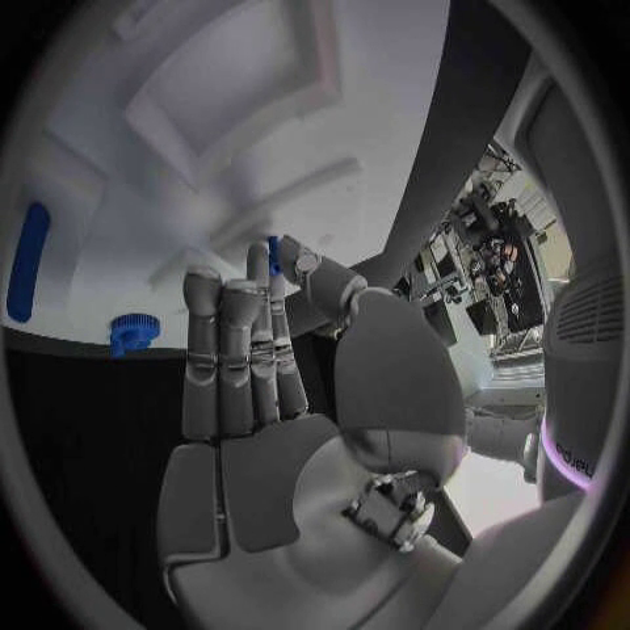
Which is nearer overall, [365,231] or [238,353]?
[238,353]

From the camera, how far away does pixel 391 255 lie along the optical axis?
0.278 m

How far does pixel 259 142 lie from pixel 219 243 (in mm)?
67

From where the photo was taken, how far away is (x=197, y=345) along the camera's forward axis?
75mm

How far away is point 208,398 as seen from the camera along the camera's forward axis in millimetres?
72

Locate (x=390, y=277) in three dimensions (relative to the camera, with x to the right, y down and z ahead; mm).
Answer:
(197, -72, 405)

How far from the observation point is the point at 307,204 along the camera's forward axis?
11.1 centimetres

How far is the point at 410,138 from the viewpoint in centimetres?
8.3

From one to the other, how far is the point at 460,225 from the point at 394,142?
252.4cm

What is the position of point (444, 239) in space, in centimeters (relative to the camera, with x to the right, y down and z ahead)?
(100.2, -44.9, 105.1)

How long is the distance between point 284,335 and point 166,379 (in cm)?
75.0

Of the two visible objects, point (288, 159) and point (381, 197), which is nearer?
point (288, 159)

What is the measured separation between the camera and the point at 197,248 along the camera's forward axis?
110 mm

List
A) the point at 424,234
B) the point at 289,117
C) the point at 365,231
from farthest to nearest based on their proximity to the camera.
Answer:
the point at 424,234, the point at 365,231, the point at 289,117

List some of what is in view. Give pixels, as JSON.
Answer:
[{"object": "ridged blue knob", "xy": [134, 330]}]

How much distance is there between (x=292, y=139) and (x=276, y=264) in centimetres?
6.8

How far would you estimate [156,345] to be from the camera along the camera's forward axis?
0.231 meters

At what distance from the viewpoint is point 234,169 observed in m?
0.075
